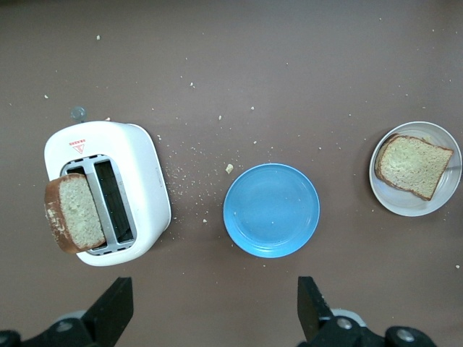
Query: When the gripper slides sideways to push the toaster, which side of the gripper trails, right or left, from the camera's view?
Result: Right
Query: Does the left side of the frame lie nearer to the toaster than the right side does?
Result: Yes
